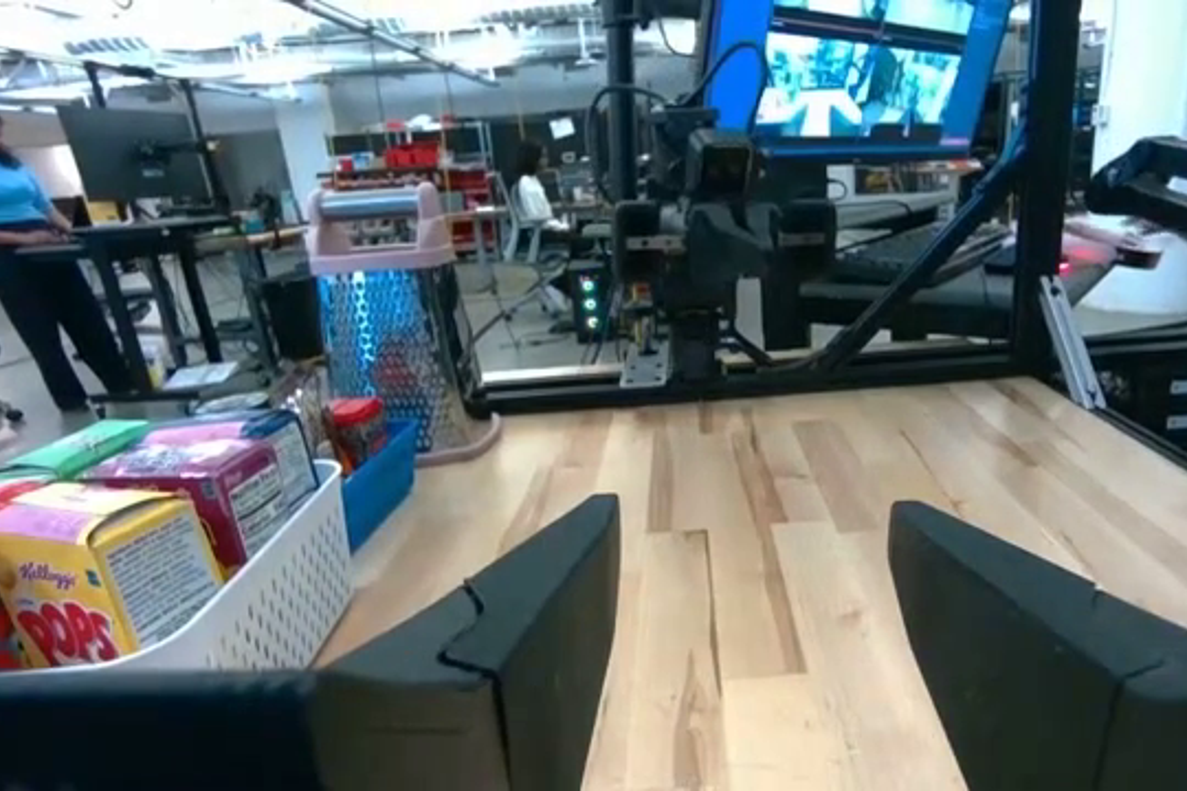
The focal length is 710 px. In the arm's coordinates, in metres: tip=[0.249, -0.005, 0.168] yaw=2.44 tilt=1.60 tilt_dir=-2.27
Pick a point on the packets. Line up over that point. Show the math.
Packets: at (119, 550)
Going straight down, the gripper lands: below the picture
Error right in the picture ≈ -0.241 m
Error up in the picture ≈ 0.143 m
Picture right, in the arm's axes = (cos(yaw), sin(yaw)) = (cos(2.44), sin(2.44)) = (-0.764, 0.645)
Picture up, in the arm's axes = (-sin(yaw), cos(yaw)) = (-0.645, -0.764)
Move = error right · picture right + error up · picture up = -0.241 · (-0.764, 0.645) + 0.143 · (-0.645, -0.764) = (0.092, -0.265) m
Goal = tip + move = (0.249, -0.005) + (0.092, -0.265) = (0.341, -0.270) m
Length of the move = √(0.092² + (-0.265)²) = 0.281 m
Lined up to begin with (within 0.02 m)? 0.281 ≥ 0.02, so no
